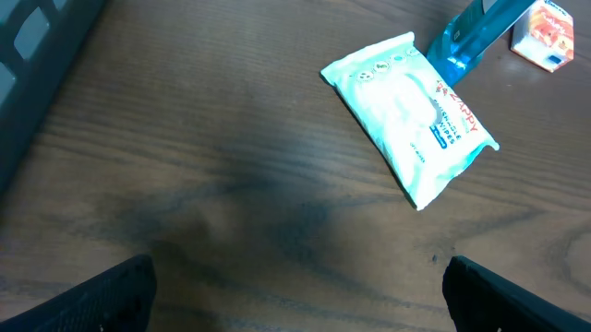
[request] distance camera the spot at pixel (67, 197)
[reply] It's about 17.0 centimetres away.
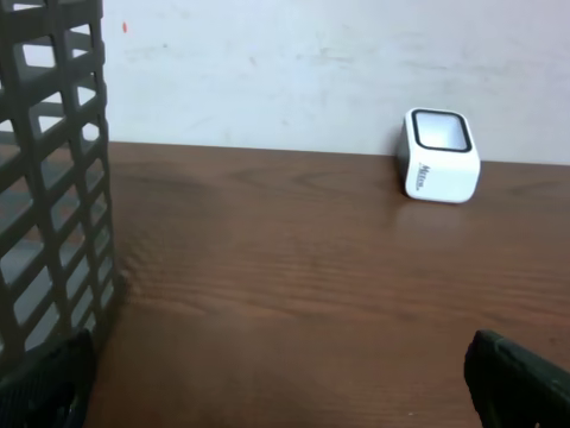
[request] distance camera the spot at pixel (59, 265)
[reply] It's about 19.4 centimetres away.
